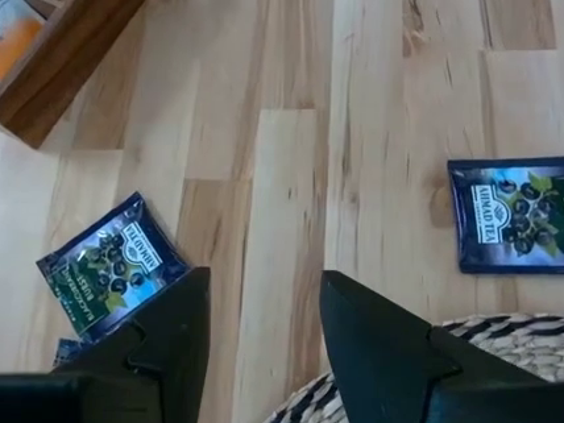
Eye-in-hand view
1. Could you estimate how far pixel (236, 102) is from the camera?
11.0 inches
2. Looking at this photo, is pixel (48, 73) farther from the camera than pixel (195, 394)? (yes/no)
Yes
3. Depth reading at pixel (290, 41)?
11.5 inches
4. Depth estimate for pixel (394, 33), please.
11.3 inches
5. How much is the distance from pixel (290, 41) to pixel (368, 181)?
4.4 inches
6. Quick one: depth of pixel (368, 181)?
10.1 inches
